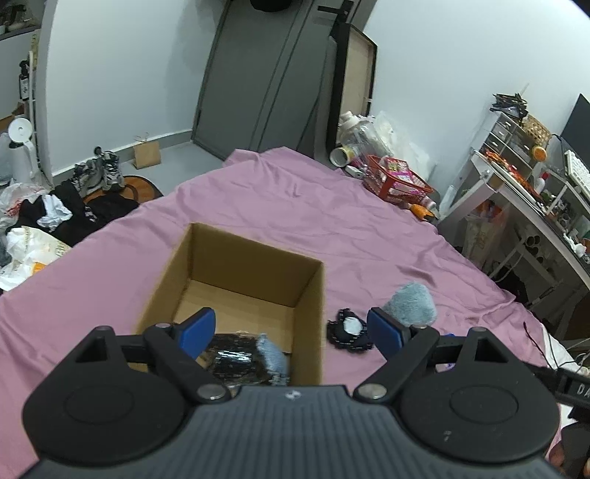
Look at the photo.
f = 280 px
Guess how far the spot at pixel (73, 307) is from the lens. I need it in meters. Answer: 0.238 m.
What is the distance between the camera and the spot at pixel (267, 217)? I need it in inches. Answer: 18.4 in.
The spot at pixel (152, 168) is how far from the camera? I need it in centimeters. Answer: 123.9 cm.
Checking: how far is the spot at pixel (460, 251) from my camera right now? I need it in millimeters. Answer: 942 mm.
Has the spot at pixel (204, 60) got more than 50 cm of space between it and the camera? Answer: Yes.
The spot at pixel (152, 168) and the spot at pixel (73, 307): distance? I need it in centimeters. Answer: 119.9 cm.
